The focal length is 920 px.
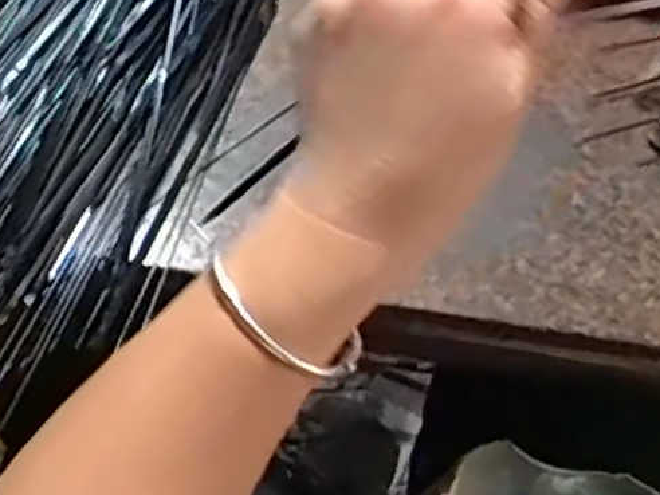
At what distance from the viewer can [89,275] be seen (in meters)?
0.461

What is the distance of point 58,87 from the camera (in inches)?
18.40

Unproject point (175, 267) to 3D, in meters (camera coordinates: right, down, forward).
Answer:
(-0.082, 0.011, 0.479)

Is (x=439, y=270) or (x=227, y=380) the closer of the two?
(x=227, y=380)

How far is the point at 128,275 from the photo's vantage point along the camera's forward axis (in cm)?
46.8

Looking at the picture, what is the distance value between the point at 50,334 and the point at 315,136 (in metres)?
0.220

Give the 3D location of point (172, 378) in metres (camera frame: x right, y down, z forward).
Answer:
(-0.050, 0.042, 0.289)

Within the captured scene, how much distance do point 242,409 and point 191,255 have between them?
204mm

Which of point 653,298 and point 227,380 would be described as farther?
point 653,298

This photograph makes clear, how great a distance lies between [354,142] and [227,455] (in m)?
0.107

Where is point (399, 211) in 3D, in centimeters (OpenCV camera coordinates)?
(1.9, -1.1, 27.3)

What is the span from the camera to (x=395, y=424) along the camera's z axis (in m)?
1.299

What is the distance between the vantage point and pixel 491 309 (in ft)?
1.681

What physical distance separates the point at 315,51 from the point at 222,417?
118mm

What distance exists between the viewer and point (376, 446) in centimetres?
128.4

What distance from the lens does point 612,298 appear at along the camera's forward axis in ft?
1.749

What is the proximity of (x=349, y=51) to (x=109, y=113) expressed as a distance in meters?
0.248

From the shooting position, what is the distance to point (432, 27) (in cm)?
25.4

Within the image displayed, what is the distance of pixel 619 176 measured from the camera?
22.50 inches

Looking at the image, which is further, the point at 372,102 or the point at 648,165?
the point at 648,165

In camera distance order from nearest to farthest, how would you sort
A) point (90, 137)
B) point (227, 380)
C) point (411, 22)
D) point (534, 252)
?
1. point (411, 22)
2. point (227, 380)
3. point (90, 137)
4. point (534, 252)

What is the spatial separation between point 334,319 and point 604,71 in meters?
0.374

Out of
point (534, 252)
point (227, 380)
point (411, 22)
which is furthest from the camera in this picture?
point (534, 252)
